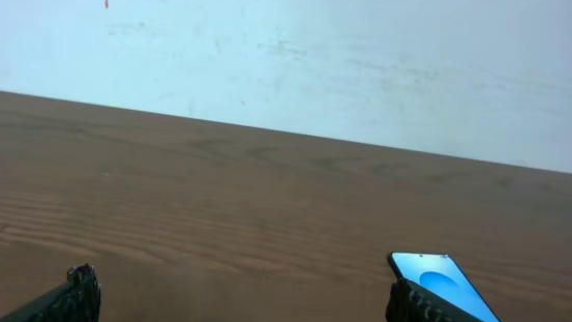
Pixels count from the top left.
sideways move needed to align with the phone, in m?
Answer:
0.199 right
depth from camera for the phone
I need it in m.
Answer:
0.354
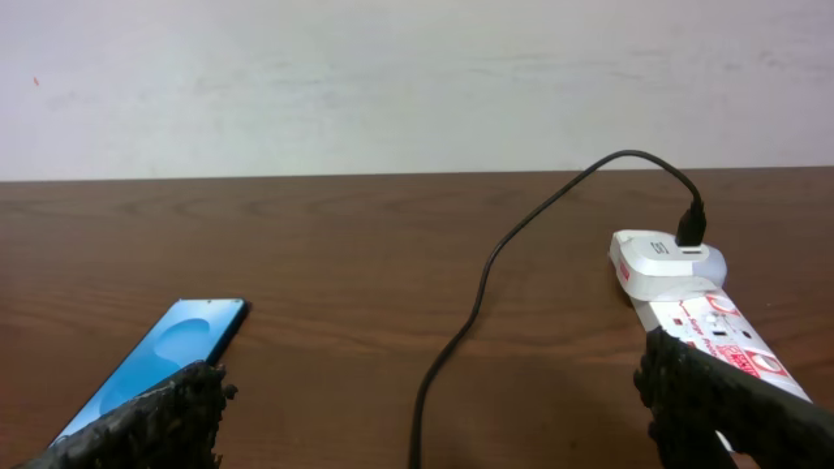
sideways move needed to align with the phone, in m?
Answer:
0.185 left
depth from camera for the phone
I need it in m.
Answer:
0.345
